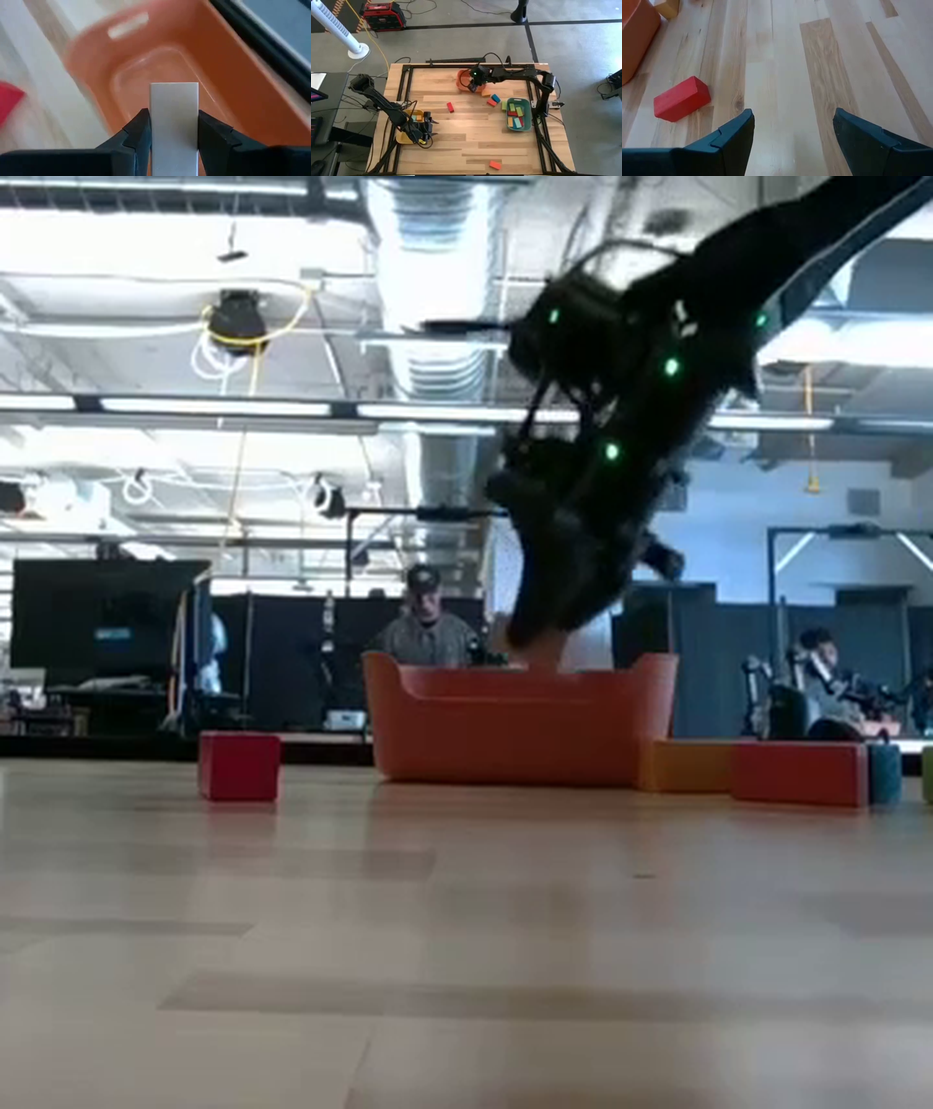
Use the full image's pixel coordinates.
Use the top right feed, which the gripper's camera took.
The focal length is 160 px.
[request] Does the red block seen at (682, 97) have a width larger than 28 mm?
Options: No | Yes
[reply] Yes
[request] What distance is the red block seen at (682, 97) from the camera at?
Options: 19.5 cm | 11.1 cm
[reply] 19.5 cm
